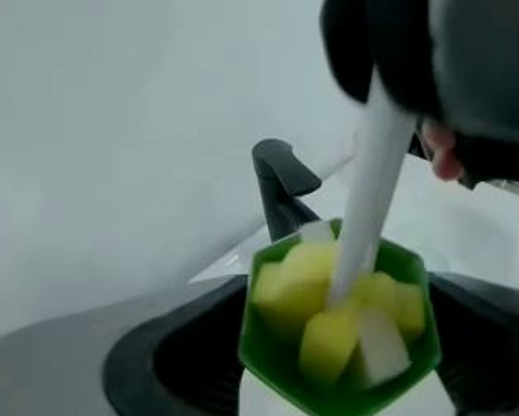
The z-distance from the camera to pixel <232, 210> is 39.5 centimetres.
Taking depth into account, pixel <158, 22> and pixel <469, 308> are 30.9 centimetres apart.
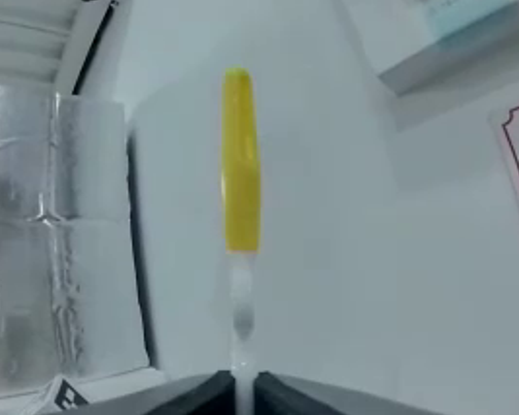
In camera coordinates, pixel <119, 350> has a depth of 53.6 centimetres.
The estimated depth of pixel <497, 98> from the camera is 21.8 centimetres.
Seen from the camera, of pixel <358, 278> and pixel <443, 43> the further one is pixel <358, 278>.
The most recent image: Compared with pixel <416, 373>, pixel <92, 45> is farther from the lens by 105.4 centimetres.
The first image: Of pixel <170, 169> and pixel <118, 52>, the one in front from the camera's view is pixel <118, 52>.
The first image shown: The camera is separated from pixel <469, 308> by 4.7 centimetres.
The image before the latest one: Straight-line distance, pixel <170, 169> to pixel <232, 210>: 11.9 centimetres.
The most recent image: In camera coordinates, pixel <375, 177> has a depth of 29.9 centimetres.
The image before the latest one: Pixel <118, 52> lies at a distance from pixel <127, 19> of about 3.3 centimetres.
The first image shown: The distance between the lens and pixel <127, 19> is 19.6 centimetres.
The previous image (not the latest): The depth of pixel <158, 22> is 21.2 centimetres.
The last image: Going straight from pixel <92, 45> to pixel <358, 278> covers 166.6 centimetres.
